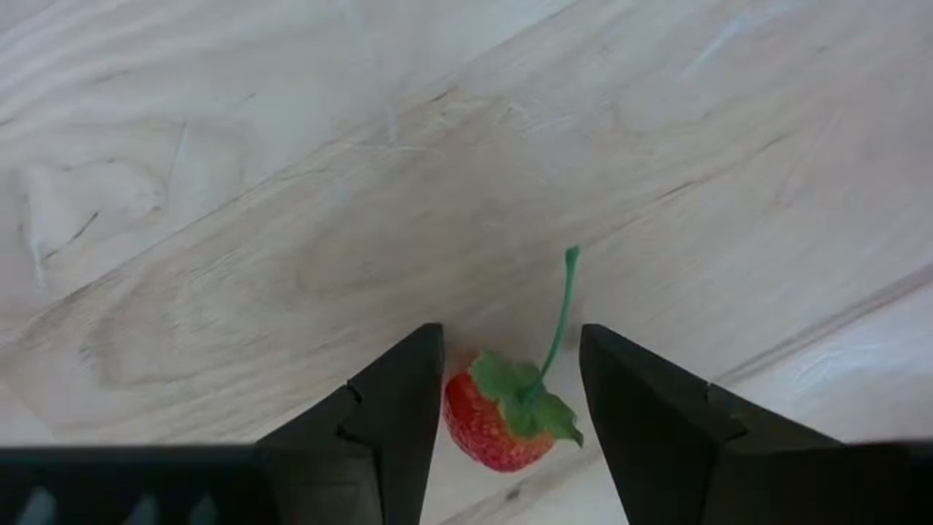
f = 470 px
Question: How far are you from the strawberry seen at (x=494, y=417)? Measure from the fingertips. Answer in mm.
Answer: 16 mm in a straight line.

